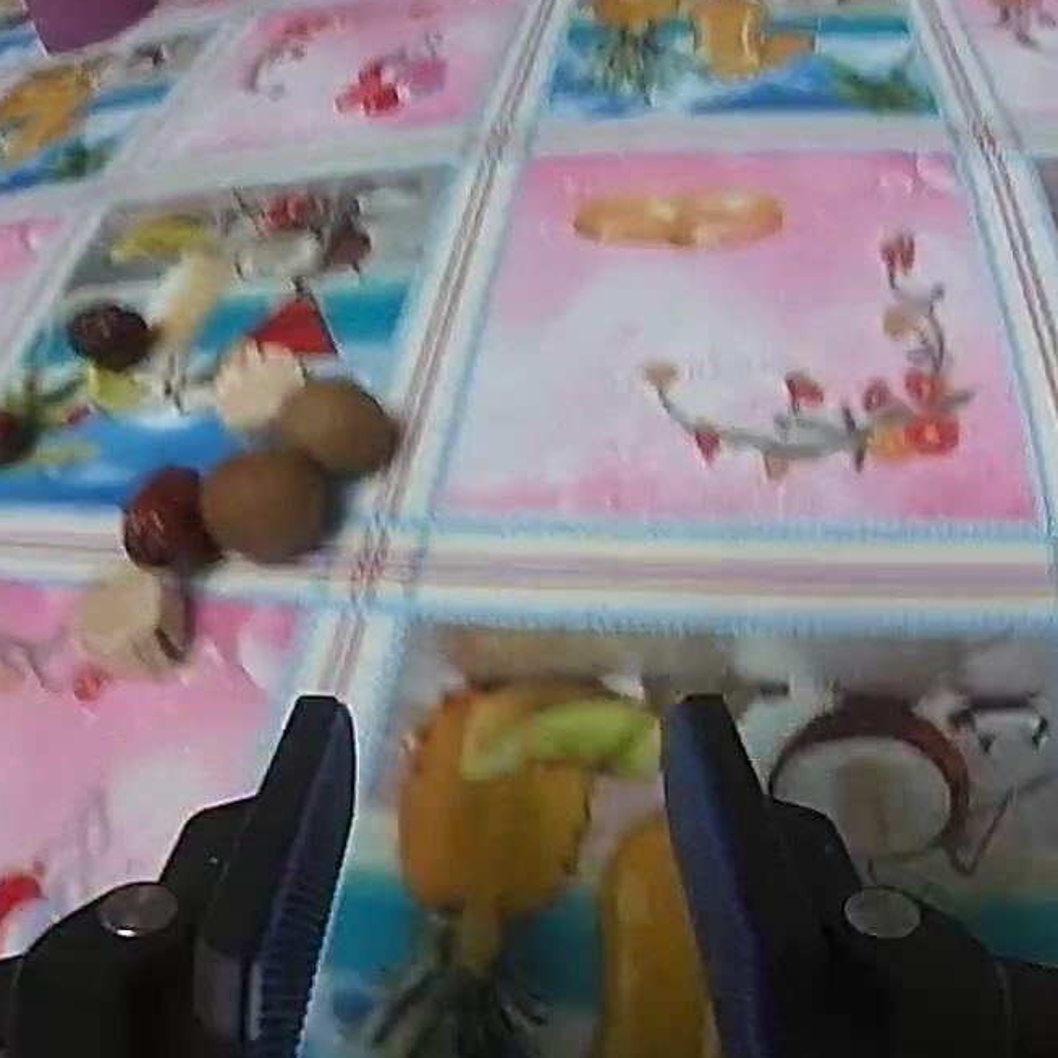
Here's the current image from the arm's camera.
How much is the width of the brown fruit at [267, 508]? 2.8 centimeters wide.
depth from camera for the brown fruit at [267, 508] Depth: 20.0 centimeters.
